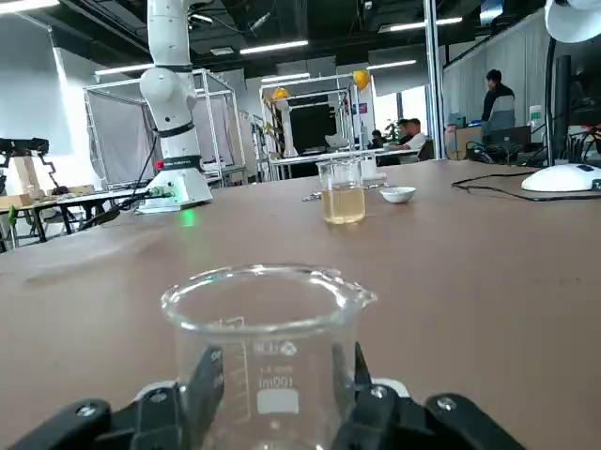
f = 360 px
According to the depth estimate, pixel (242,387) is 10 centimeters from the camera.
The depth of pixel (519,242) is 39 centimeters.
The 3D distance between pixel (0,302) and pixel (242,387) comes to 45 centimeters.
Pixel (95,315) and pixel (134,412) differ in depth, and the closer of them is pixel (134,412).
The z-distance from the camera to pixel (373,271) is 36 centimeters.
